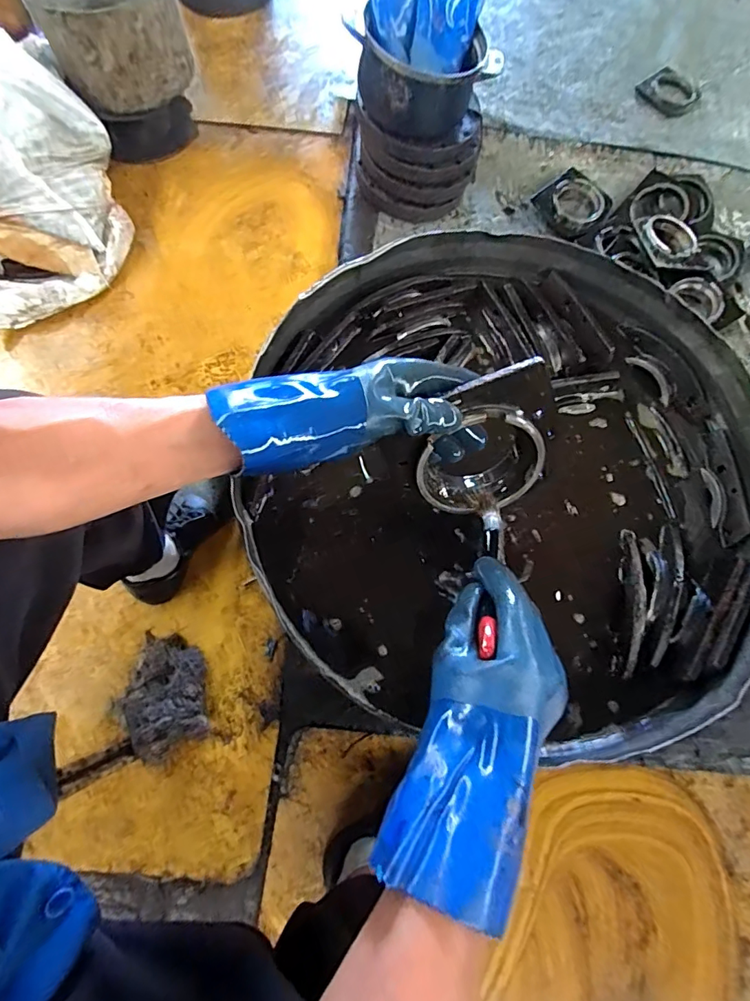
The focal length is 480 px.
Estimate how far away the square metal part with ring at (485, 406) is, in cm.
45.0
